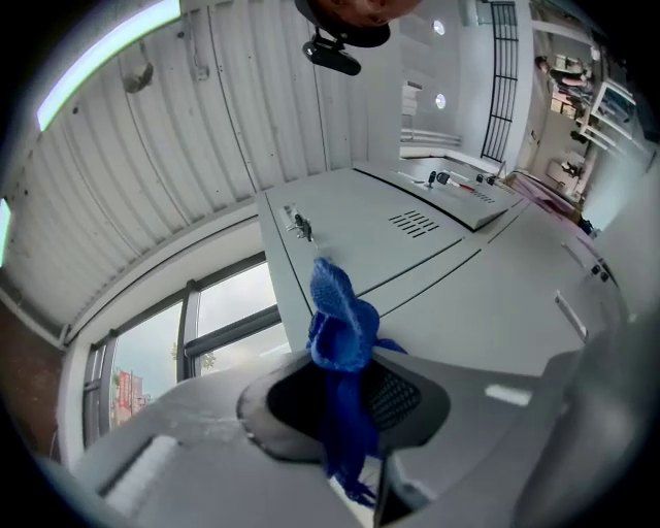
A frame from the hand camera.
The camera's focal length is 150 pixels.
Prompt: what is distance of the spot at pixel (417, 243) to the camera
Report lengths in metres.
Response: about 0.205 m

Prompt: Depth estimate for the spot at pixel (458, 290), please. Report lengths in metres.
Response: about 0.149 m

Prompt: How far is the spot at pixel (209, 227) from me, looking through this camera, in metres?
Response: about 1.109 m

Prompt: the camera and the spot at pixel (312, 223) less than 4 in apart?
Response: no

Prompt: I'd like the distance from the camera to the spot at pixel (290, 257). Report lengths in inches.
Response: about 8.4 in

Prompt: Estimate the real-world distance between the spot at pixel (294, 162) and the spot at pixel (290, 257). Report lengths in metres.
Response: about 1.430 m

